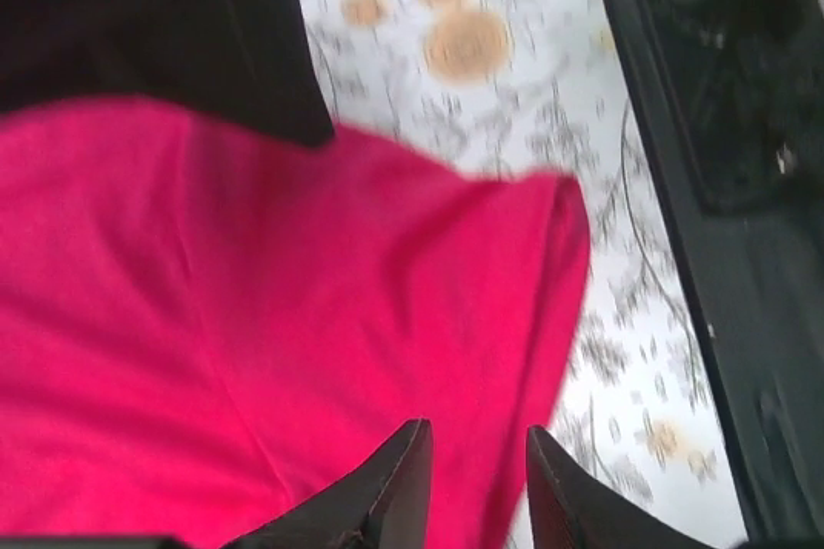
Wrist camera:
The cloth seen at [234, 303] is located 13.9 centimetres from the end effector's fingertips.
